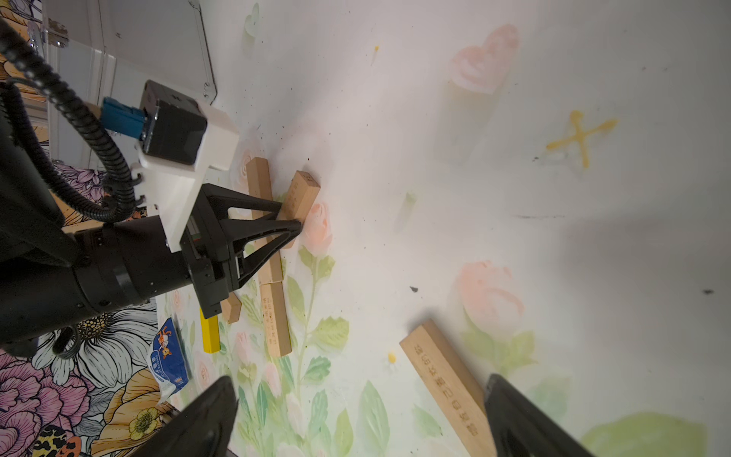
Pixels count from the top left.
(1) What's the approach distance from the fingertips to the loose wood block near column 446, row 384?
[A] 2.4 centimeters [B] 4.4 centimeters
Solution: [B]
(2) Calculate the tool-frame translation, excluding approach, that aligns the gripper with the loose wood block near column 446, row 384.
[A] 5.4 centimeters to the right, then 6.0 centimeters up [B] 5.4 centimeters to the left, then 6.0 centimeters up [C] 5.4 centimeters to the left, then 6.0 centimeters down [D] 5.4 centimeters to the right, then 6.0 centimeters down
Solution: [D]
